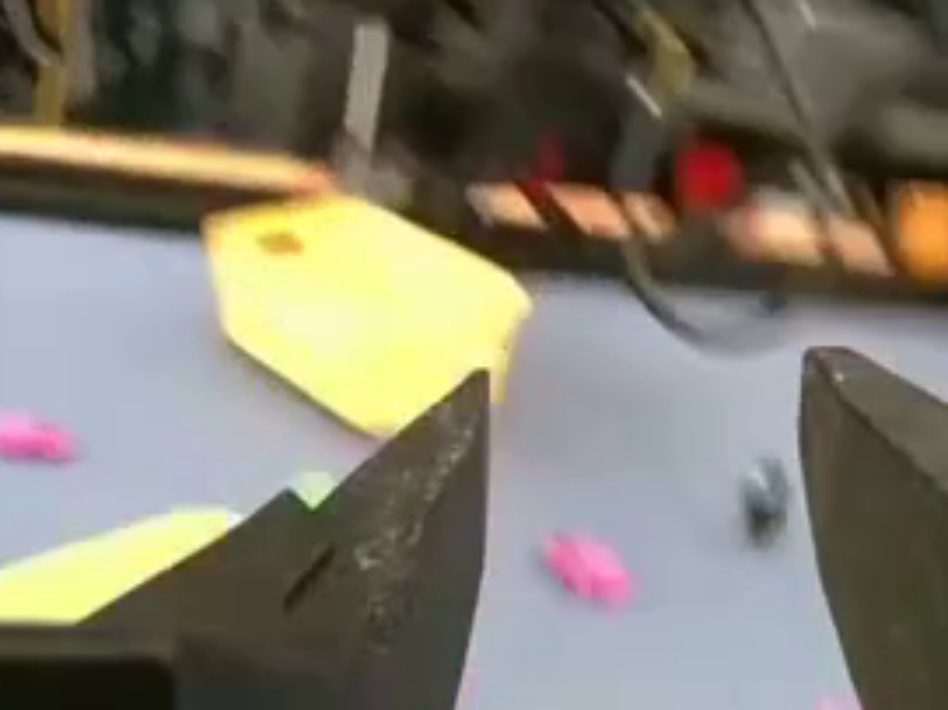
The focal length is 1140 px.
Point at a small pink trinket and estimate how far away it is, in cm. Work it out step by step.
Position in the image: (582, 557)
Edges: (545, 547), (630, 589)
Span in the image = √((630 - 545)² + (589 - 547)²) = 95 px
Real span ≈ 3.7 cm
Depth = focal length × real span / span in the image = 1140 × 3.7 / 95 = 44.4 cm
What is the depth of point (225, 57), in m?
3.51
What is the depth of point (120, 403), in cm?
52.8
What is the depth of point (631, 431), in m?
0.57
